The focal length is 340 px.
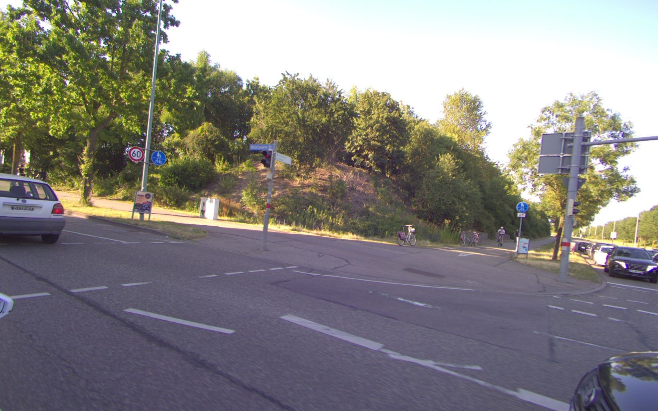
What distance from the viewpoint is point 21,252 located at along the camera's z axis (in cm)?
661

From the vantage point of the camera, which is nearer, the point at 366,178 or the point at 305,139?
the point at 305,139

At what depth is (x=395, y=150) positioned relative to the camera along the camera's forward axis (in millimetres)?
33671

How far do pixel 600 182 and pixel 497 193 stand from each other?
4409 centimetres

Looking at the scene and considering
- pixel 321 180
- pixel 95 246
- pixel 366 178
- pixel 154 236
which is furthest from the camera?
pixel 366 178

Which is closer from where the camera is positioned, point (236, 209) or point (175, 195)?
point (236, 209)

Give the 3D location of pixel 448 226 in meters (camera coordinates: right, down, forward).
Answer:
(9.81, 0.98, 28.05)

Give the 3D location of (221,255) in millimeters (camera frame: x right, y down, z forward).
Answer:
(-3036, 1096, 9464)

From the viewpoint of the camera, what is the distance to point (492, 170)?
40.5m

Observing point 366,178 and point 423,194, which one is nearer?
point 423,194

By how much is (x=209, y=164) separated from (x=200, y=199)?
5785 millimetres

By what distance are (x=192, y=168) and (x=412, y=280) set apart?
69.2ft

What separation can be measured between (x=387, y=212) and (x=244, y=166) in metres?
12.9

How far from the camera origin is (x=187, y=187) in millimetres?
25778

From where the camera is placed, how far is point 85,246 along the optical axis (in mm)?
8031

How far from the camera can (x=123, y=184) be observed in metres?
28.2

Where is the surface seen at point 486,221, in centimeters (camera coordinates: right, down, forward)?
(2232, 93, 4844)

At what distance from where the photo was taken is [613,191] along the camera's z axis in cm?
1893

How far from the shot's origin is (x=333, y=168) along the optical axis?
2607cm

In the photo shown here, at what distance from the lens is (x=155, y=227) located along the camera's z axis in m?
12.5

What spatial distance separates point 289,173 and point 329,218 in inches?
199

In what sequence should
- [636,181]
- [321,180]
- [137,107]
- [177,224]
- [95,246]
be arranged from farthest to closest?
1. [321,180]
2. [636,181]
3. [137,107]
4. [177,224]
5. [95,246]

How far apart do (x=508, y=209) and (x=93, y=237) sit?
7557 centimetres
